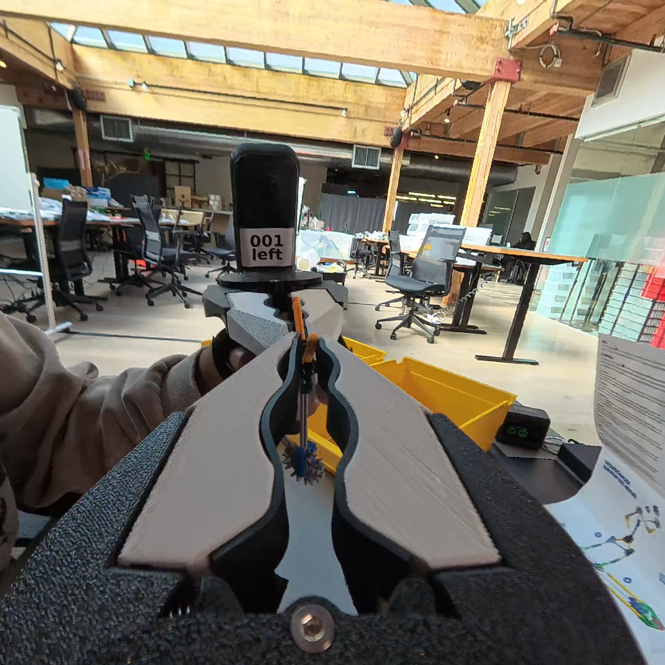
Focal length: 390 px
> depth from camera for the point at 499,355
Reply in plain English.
The depth at the point at 499,355 is 3.74 meters.
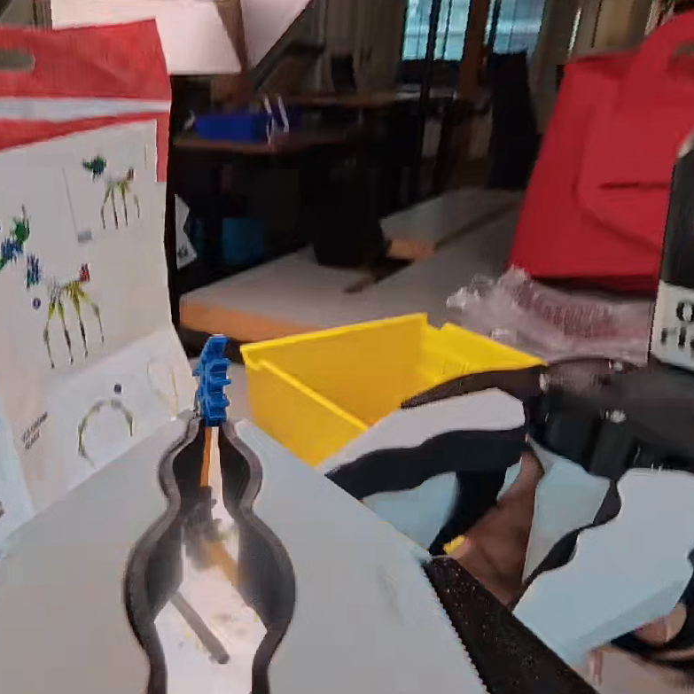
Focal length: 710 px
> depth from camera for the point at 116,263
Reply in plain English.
The depth at the point at 116,263 is 0.50 meters.
